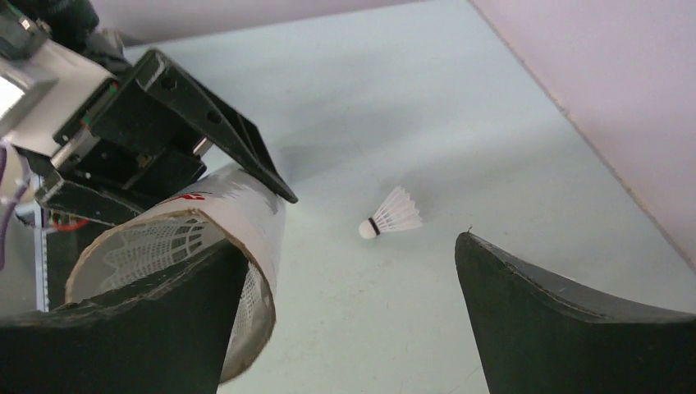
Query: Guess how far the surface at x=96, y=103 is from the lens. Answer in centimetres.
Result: It's about 19.4 centimetres away.
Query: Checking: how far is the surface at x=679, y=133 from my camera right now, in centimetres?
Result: 51.3 centimetres or so.
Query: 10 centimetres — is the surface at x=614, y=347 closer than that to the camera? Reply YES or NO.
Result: YES
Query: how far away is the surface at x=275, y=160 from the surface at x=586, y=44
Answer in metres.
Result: Just about 0.557 metres.
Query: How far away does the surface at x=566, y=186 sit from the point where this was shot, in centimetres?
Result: Roughly 57.5 centimetres.
